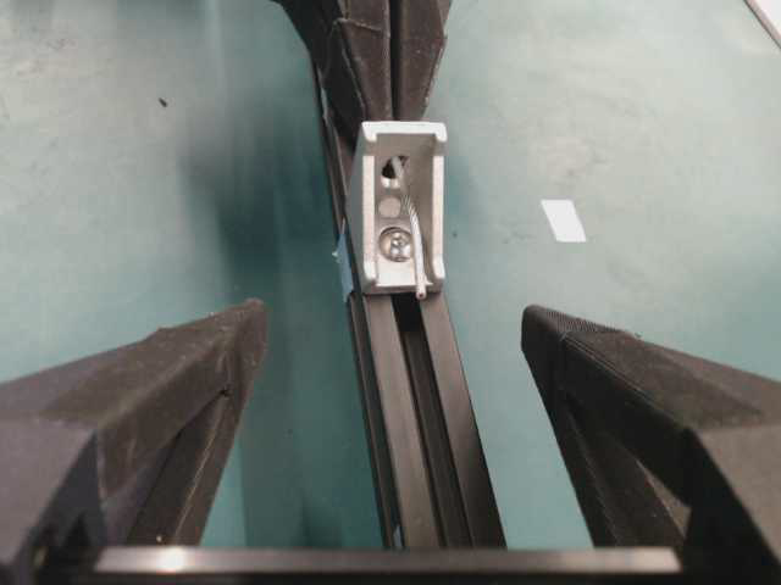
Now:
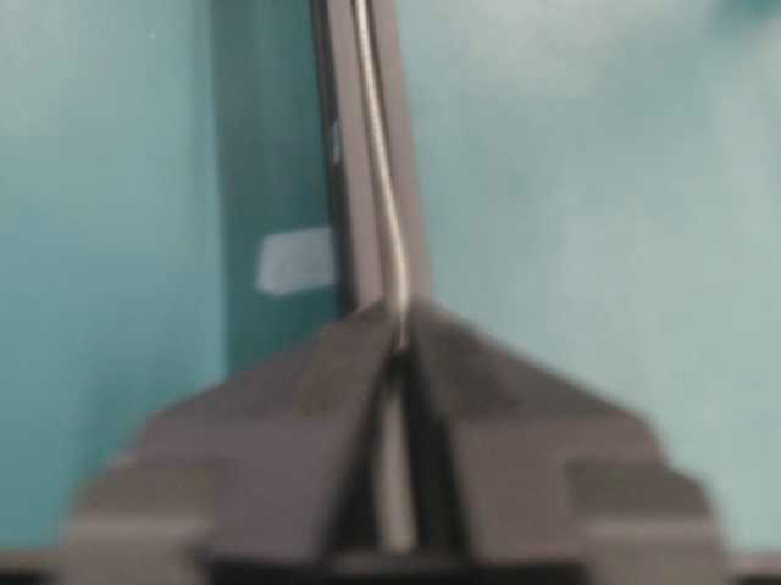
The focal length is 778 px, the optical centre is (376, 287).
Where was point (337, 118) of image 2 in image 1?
[399, 523]
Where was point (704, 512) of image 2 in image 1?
moved
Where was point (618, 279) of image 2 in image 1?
out of view
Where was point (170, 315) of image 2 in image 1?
out of view
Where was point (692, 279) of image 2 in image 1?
out of view
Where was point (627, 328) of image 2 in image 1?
out of view
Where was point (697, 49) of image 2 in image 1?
out of view
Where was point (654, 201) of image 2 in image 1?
out of view
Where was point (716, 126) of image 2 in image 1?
out of view
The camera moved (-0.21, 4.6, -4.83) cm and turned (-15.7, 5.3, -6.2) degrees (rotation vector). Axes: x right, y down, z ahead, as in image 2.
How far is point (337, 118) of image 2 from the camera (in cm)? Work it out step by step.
Match in image 1: (399, 523)
Lens distortion: small
Without the rotation = (399, 523) rotated by (15.7, -5.3, 6.2) degrees = (314, 301)
Disparity in y = 301 - 118 = 183 px
Pixels from centre = 301 - 287 = 14 px
Depth = (focal length × move down - pixels from centre × move ahead) / disparity = (778 × 4.6 - 14 × (-4.83)) / 183 = (3578.8 - (-67.62)) / 183 = 3646.42 / 183 = 19.9 cm
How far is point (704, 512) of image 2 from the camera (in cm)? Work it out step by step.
Match in image 1: it moved, so can't triangulate
Depth by eye ≈ 9.0 cm
